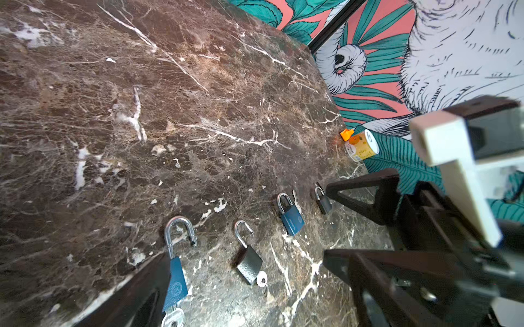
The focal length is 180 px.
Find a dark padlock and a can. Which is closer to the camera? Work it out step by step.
Dark padlock: pixel (326, 206), depth ≈ 37.1 cm
Can: pixel (361, 144), depth ≈ 53.3 cm
Depths: 37.1 < 53.3
Closer to the camera: dark padlock
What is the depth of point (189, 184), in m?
0.23
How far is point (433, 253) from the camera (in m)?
0.12
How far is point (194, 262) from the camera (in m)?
0.20
